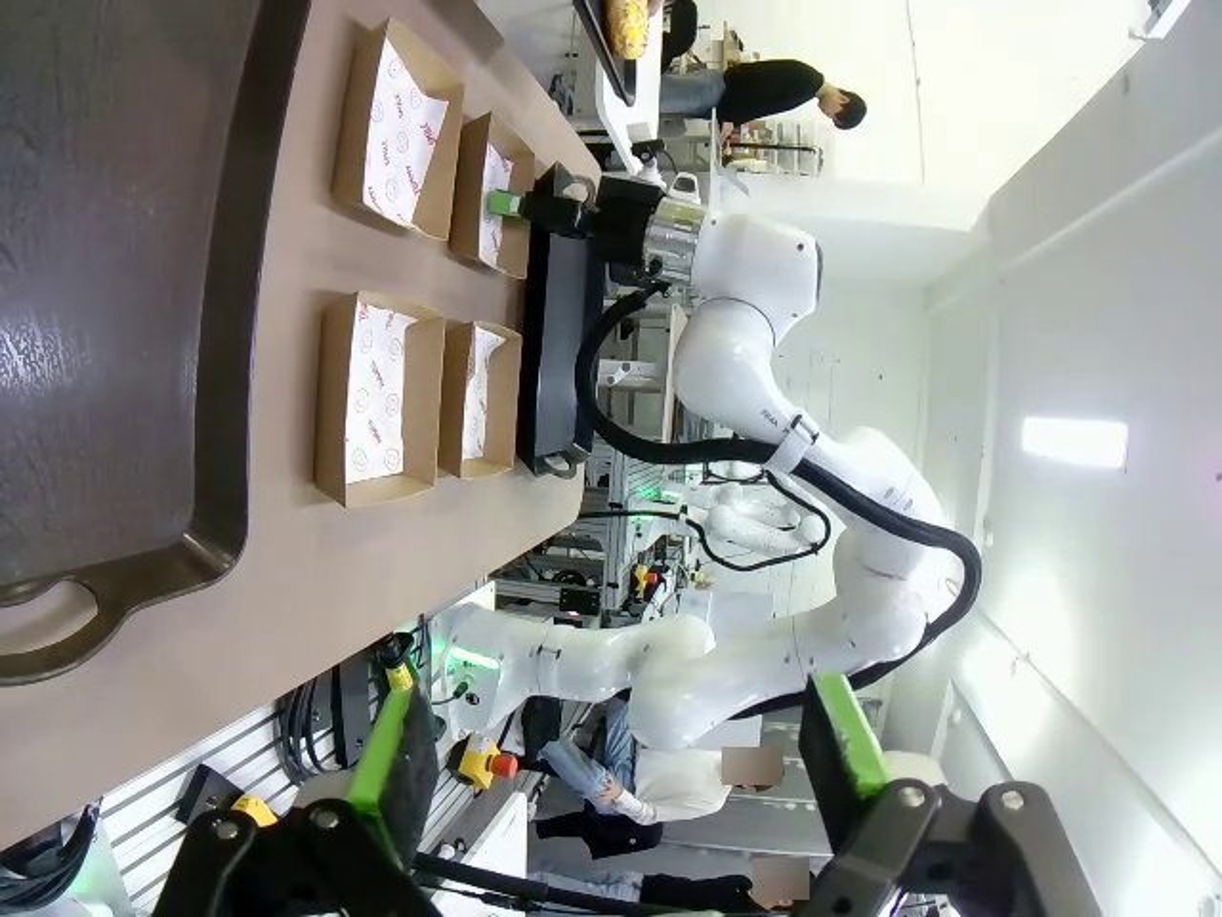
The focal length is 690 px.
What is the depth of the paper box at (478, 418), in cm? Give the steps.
True size ≈ 15.4 cm
Edge pixels: (475, 475), (484, 323)
Size in the image = √((484 - 475)² + (475 - 323)²) = 152 px
Depth = focal length × true size / size in the image = 690 × 15.4 / 152 = 69.9 cm
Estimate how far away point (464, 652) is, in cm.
100.9
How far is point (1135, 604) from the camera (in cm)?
222.5
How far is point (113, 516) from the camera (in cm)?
27.0
